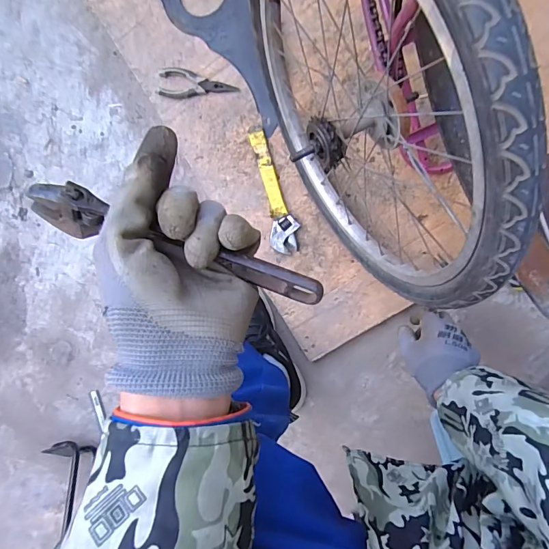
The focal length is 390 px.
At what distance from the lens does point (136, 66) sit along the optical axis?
0.760 meters

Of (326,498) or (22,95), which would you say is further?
(22,95)

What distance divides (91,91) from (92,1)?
0.551ft

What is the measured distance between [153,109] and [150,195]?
2.089ft

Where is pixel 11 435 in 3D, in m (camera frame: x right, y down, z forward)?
(-0.562, 0.346, 0.839)

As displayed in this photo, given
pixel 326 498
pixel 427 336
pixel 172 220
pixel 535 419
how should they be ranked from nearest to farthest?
pixel 172 220, pixel 535 419, pixel 326 498, pixel 427 336

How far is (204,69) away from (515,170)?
64.2cm

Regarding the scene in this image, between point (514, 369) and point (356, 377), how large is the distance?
0.269 m

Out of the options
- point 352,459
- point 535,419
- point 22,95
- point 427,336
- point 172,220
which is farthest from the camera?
point 22,95

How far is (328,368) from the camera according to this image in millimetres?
731

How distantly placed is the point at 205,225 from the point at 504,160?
0.206m

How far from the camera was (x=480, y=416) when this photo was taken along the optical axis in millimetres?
402

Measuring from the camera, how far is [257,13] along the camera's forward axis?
522mm

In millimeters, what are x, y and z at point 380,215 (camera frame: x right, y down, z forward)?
(187, -104, 690)

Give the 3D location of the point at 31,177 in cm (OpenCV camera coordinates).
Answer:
(-50.8, -20.4, 82.0)

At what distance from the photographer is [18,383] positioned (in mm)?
834

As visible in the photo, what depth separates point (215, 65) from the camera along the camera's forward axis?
737mm

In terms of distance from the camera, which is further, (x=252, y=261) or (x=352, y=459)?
(x=352, y=459)

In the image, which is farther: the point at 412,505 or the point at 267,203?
the point at 267,203

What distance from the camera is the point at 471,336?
0.699 meters

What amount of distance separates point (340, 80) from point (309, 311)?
41.6cm

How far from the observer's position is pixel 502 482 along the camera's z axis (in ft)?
1.203

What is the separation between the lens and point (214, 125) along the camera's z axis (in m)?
0.740
